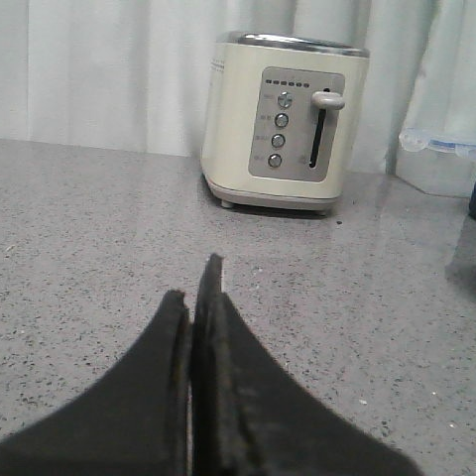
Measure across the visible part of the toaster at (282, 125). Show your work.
Real span ≈ 16.8 cm
Endpoints: (274, 207), (292, 37)
Span in pixels = √((292 − 274)² + (207 − 37)²) = 171 px
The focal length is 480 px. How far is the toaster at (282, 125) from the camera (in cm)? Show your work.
Distance = focal length × real span / span in pixels = 480 × 16.8 / 171 = 47.2 cm
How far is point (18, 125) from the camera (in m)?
0.740
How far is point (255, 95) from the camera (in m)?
0.480
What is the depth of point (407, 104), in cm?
76.4
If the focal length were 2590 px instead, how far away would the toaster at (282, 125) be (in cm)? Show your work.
Distance = focal length × real span / span in pixels = 2590 × 16.8 / 171 = 254.5 cm
